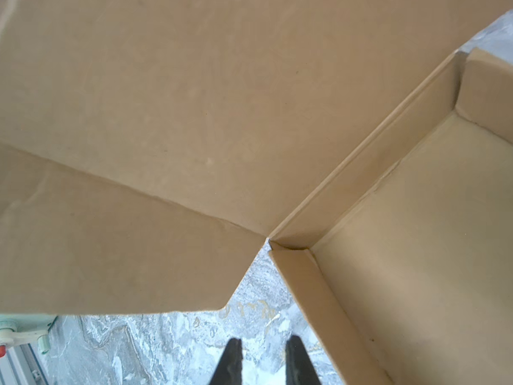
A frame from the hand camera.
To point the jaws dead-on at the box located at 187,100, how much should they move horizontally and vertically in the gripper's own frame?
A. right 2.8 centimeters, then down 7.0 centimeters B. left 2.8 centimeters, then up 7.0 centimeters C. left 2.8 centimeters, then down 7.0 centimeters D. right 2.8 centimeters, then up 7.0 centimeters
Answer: B
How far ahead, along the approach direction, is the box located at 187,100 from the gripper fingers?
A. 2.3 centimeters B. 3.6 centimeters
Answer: B
